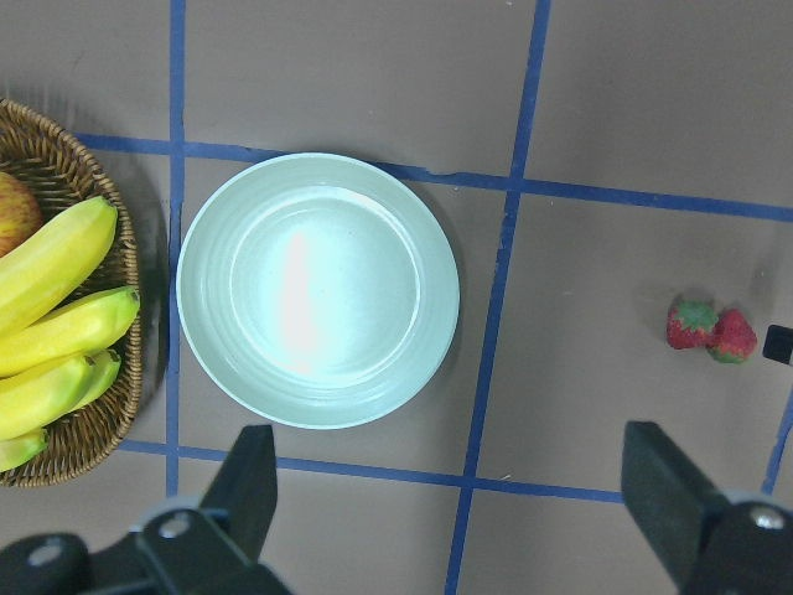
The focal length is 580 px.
[request] The strawberry at column 692, row 319 left or right of gripper?
[reply] Right.
[request] Relative to the plate at column 317, row 284, tell me if the strawberry at column 692, row 319 is right or left in the image.
[reply] Right.
